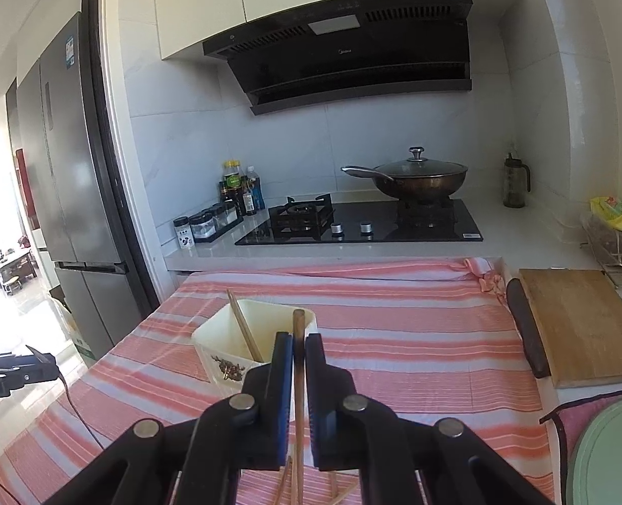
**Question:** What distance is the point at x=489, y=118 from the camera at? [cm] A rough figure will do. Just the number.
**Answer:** 98

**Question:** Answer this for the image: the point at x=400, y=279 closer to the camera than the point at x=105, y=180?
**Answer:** Yes.

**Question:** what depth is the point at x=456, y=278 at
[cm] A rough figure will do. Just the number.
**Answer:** 66

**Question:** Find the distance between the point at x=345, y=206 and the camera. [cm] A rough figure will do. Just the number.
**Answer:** 120

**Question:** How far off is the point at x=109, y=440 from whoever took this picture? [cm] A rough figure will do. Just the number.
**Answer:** 36

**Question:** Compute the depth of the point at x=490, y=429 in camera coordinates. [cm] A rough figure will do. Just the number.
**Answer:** 31

